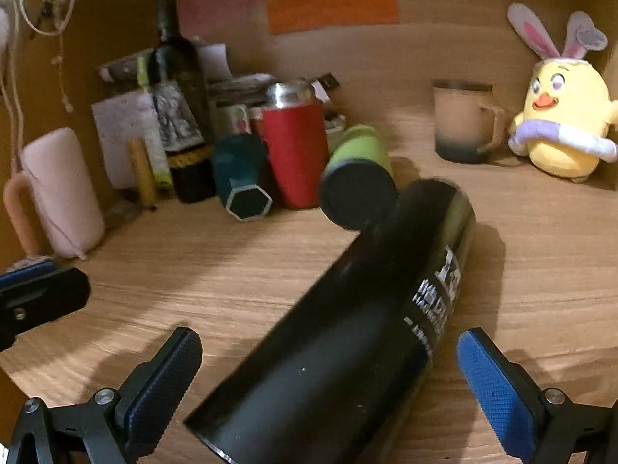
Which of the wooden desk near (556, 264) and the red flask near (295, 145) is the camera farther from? red flask
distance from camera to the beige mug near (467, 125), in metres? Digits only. 0.356
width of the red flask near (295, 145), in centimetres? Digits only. 6.0
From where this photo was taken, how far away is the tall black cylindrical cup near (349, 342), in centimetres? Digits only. 9.7
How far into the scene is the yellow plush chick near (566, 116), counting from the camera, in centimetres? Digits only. 26.6
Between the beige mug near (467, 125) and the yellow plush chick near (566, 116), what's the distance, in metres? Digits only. 0.142
